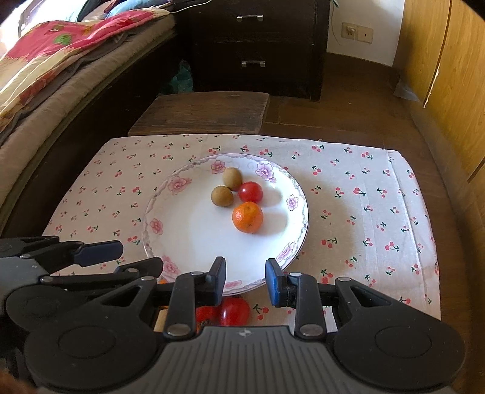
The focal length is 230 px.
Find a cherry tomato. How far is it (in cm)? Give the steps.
Position in the image: (250, 191)
Edges: (237, 190), (263, 193)
Size in pixels = √((263 − 237)² + (193 − 190)²) = 26 px
True size ≈ 3.0 cm
Depth = focal length × true size ÷ size in pixels = 230 × 3.0 ÷ 26 = 26.5 cm
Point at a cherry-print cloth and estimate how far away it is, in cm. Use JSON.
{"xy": [364, 206], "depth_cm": 26.2}
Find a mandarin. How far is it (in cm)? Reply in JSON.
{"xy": [247, 217], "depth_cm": 23.7}
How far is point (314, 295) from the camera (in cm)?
7.7
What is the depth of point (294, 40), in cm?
63.2
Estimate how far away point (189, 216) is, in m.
0.272
